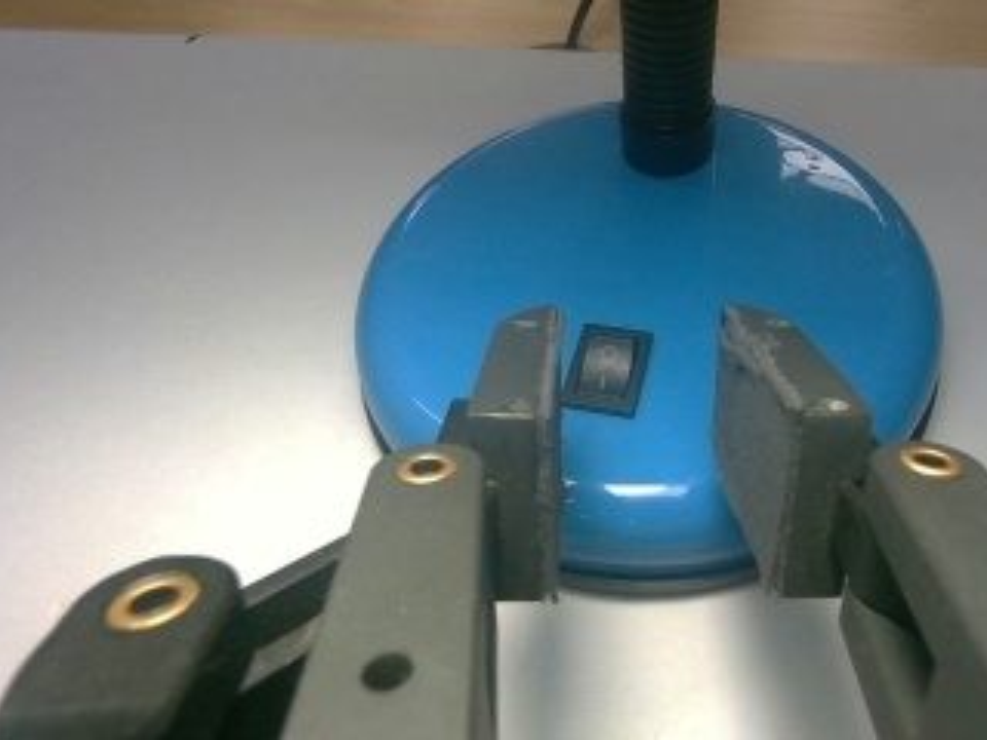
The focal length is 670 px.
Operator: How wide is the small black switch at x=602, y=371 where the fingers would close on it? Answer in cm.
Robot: 1.5 centimeters
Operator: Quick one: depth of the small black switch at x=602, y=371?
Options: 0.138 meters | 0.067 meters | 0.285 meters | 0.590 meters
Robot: 0.138 meters
